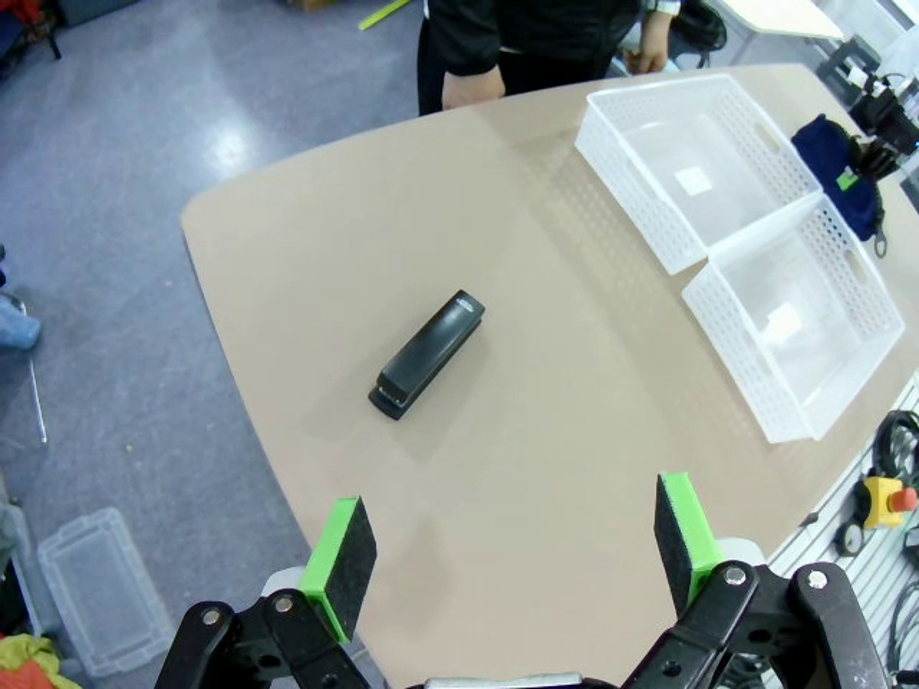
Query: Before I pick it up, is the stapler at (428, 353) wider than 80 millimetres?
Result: no
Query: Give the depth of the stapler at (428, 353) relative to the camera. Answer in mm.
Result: About 394 millimetres from the camera.
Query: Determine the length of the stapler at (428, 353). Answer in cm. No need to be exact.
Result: It's about 12 centimetres long.
